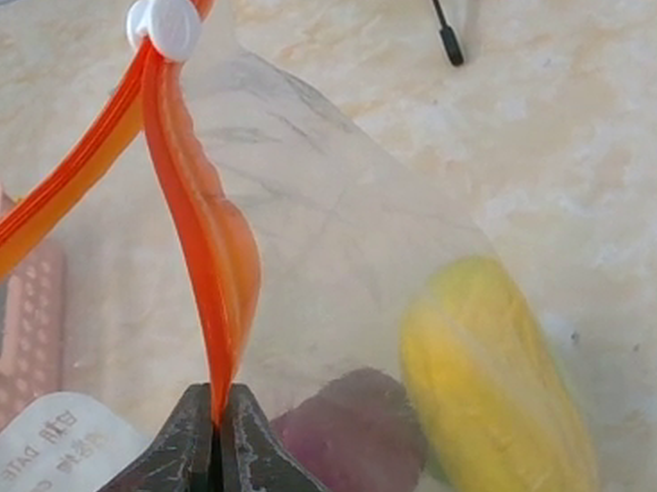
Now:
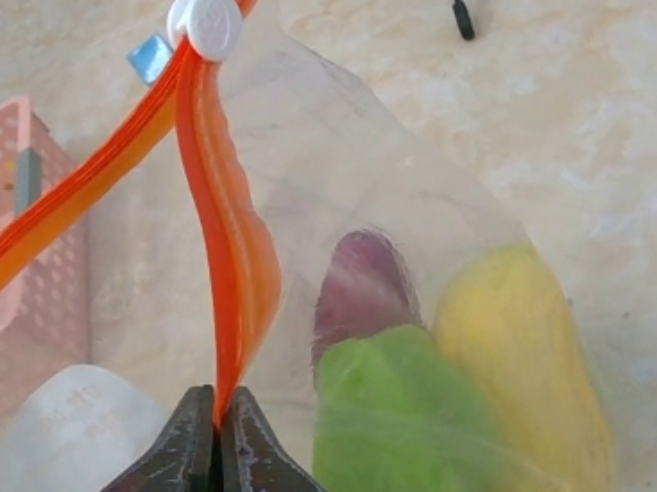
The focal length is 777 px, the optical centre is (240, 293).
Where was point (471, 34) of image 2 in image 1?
[460, 60]
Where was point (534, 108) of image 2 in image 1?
[528, 134]
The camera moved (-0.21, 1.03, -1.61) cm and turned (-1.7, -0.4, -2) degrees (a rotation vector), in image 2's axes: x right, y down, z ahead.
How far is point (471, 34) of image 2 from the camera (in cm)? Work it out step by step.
In image 1: (460, 60)
Lens distortion: small
With the camera's turn undone = (460, 60) rotated by (1.7, 0.4, 2) degrees = (476, 42)
Disparity in y = 42 - 34 = 8 px, too small to triangulate
Depth by eye: about 47.6 cm
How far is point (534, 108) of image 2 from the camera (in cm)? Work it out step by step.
In image 1: (528, 134)
Lens distortion: small
With the camera's turn undone = (528, 134) rotated by (1.7, 0.4, 2) degrees = (542, 120)
Disparity in y = 120 - 108 = 12 px
Pixels from centre = 120 - 293 = -173 px
Depth = (focal length * move down - pixels from centre * move ahead) / disparity = (777 * 1.03 - (-173) * (-1.61)) / 12 = (800.31 - 278.53) / 12 = 521.78 / 12 = 43.5 cm
